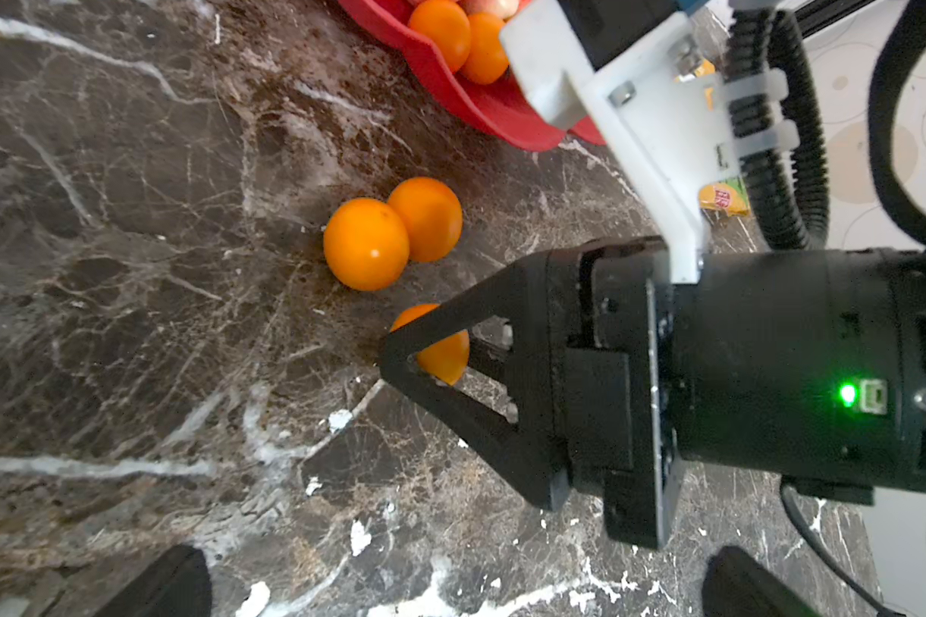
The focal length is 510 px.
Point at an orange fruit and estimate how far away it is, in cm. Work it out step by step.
Position in the image: (367, 243)
Opposite edges: (366, 198), (366, 290)
Apparent span = 290 - 198 = 92 px
Real span ≈ 3.2 cm
Distance from the camera = focal length × real span / apparent span = 510 × 3.2 / 92 = 17.7 cm
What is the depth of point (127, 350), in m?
0.150
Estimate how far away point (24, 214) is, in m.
0.141
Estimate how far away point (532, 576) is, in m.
0.233
